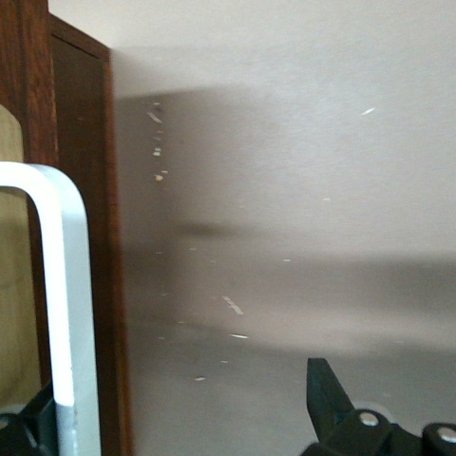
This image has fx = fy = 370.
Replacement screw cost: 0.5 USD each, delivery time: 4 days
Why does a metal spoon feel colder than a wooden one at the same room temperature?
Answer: Metal conducts heat away from your hand faster than wood does.
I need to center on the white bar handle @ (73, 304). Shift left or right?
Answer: left
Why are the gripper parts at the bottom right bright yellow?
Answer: They aren't yellow, they're black.
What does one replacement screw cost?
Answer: One replacement screw costs 0.5 USD.
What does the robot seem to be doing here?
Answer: It's not clear from this frame, but the gripper may be working near a wooden door or cabinet.
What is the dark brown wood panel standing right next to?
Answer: It's next to a scuffed, pale grey wall.
